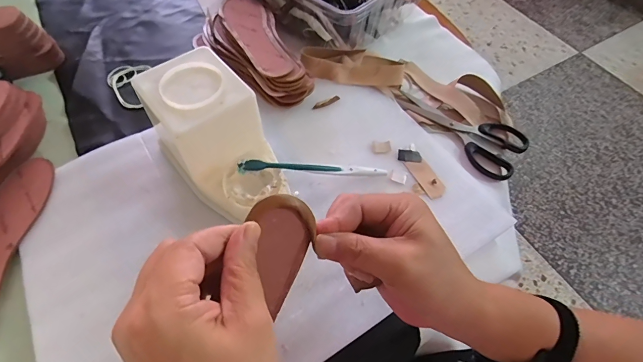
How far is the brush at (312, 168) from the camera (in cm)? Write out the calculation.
Edges: (237, 166), (385, 169)
Real size across the view ~ 17.9 cm
Size in the image = sqrt((385 - 237)**2 + (169 - 166)**2) = 148 px
Focal length ~ 350 px
Depth = focal length * real size / size in the image = 350 * 17.9 / 148 = 42.3 cm
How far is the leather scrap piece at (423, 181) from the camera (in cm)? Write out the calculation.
Edges: (413, 162), (440, 197)
Real size across the view ~ 5.8 cm
Size in the image = sqrt((440 - 413)**2 + (197 - 162)**2) = 44 px
Depth = focal length * real size / size in the image = 350 * 5.8 / 44 = 46.1 cm
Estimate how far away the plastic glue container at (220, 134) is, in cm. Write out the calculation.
Edges: (167, 61), (244, 220)
Real size across the view ~ 20.8 cm
Size in the image = sqrt((244 - 167)**2 + (220 - 61)**2) = 177 px
Depth = focal length * real size / size in the image = 350 * 20.8 / 177 = 41.1 cm
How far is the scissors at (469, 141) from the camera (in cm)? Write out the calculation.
Edges: (396, 100), (529, 144)
Real size across the view ~ 20.8 cm
Size in the image = sqrt((529 - 396)**2 + (144 - 100)**2) = 140 px
Depth = focal length * real size / size in the image = 350 * 20.8 / 140 = 52.0 cm
